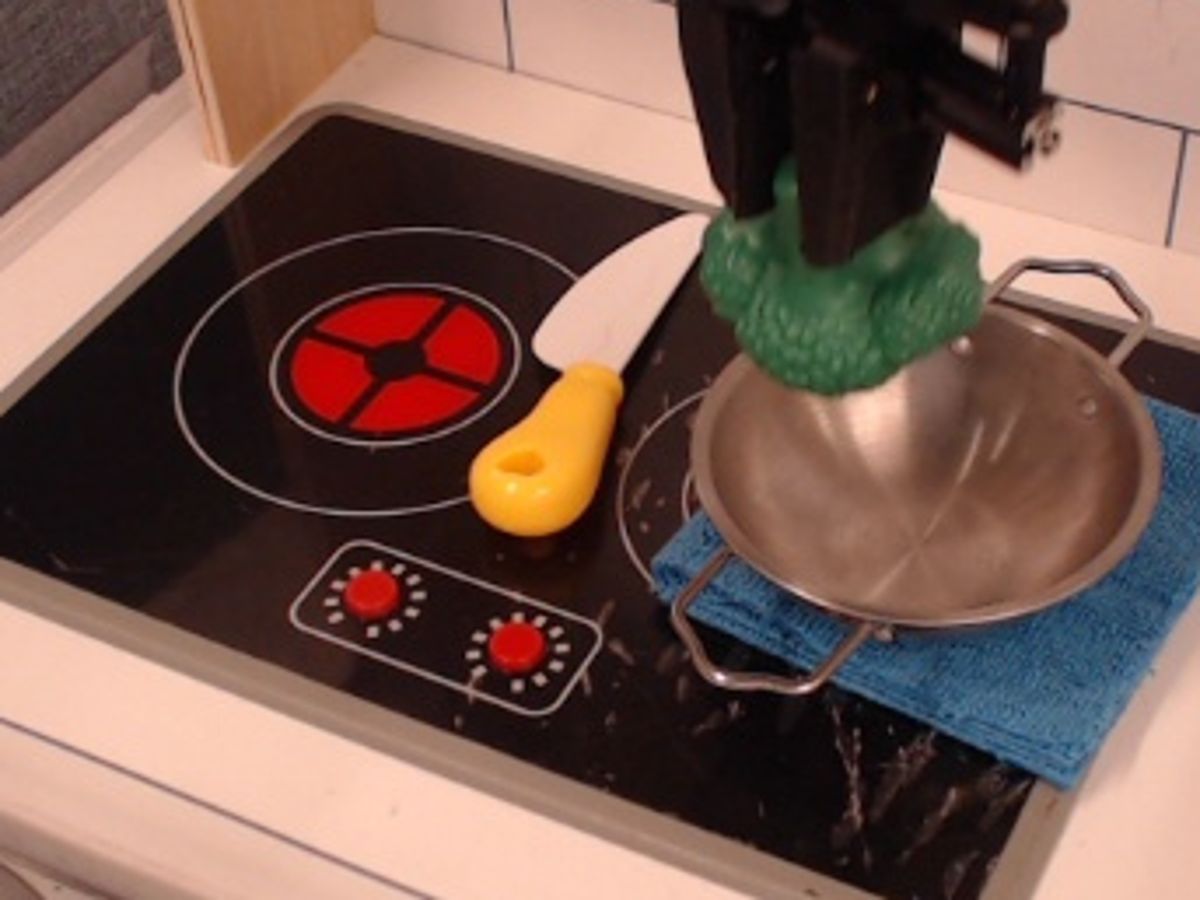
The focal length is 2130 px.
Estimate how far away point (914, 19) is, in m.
0.351
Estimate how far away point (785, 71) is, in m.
0.388
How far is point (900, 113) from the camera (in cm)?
36.2
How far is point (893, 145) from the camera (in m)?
0.382
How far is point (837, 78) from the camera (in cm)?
35.1
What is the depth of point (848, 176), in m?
0.366
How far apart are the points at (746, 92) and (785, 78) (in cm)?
1.0
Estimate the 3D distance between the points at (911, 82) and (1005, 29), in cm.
2.8
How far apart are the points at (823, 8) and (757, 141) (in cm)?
3.6
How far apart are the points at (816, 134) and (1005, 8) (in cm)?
4.7
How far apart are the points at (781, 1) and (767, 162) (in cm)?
3.8
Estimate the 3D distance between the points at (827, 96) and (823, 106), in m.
0.003
